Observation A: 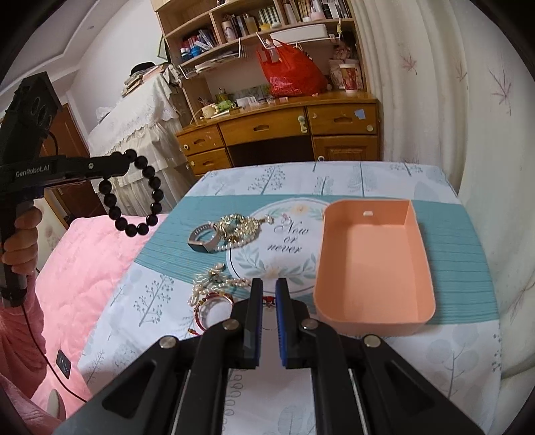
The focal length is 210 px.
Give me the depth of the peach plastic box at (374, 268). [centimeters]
about 23.8 cm
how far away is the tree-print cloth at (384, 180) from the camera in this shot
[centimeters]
about 36.1 cm
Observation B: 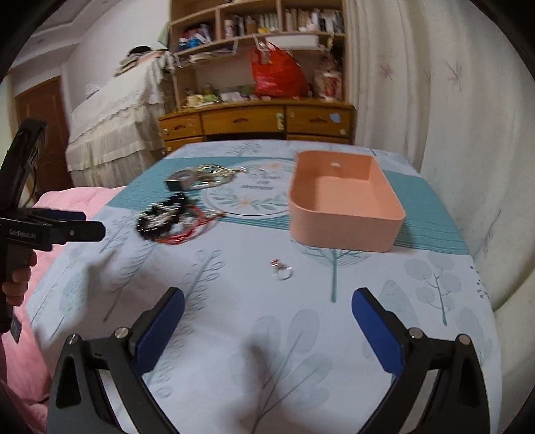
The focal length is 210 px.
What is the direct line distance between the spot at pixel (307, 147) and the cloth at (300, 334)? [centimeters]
about 44.2 cm
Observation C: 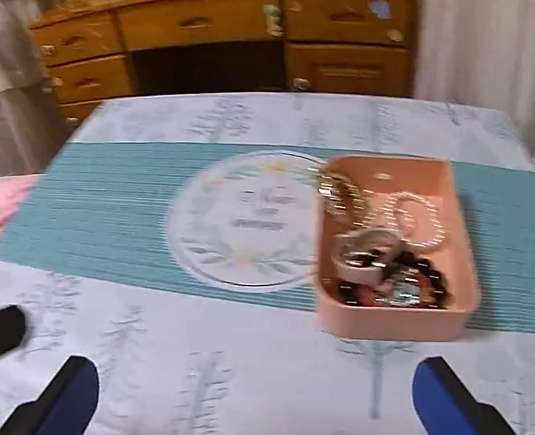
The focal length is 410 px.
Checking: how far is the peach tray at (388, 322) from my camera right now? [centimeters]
about 28.6 cm
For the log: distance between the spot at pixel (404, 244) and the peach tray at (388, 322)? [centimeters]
about 7.5 cm
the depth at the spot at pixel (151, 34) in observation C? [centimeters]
about 108.4 cm
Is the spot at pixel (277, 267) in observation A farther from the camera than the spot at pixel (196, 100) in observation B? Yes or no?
no
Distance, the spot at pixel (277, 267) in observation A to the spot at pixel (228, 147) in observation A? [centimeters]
about 102.5 cm
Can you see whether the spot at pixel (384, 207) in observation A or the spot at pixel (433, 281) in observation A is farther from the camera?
the spot at pixel (384, 207) in observation A
